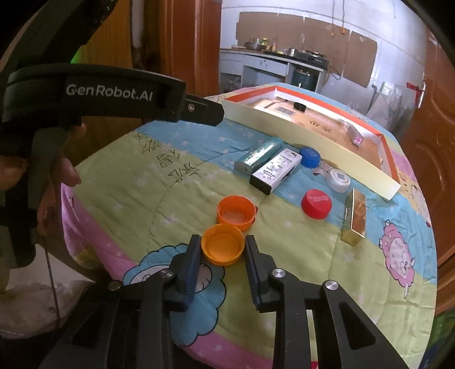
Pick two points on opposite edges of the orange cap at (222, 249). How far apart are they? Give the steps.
Physical size ≈ 3.0 cm
Endpoints: (222, 223), (222, 266)
Size in the image = 266 − 223 = 43 px
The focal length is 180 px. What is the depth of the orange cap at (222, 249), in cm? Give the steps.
Distance from the camera = focal length × physical size / size in the image = 180 × 3.0 / 43 = 12.6 cm
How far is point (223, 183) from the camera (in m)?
0.173
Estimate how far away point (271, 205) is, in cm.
15.7
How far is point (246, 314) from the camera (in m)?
0.094
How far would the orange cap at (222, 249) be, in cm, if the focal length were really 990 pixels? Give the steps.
Distance from the camera = focal length × physical size / size in the image = 990 × 3.0 / 43 = 69.1 cm
